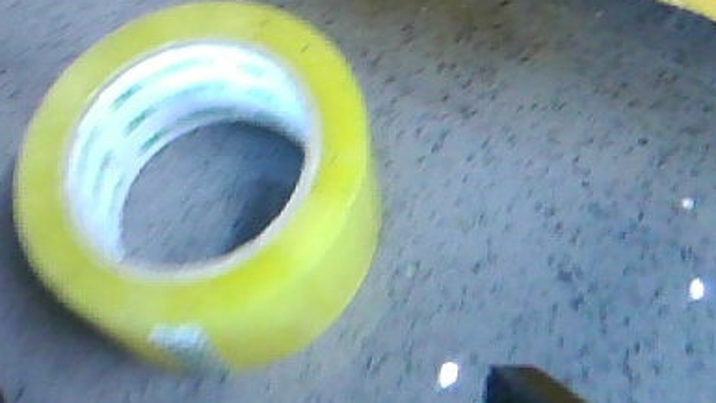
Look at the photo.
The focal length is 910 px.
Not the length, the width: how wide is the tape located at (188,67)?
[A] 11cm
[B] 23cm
[A]

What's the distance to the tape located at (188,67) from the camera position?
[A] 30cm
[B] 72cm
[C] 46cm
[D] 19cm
[A]

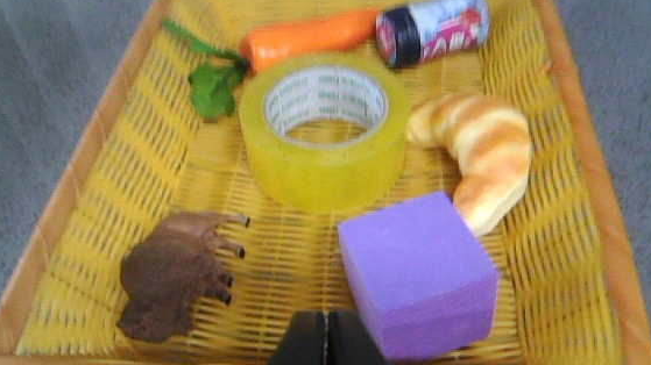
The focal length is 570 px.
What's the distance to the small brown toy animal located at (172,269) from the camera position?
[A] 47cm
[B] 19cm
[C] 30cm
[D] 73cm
[C]

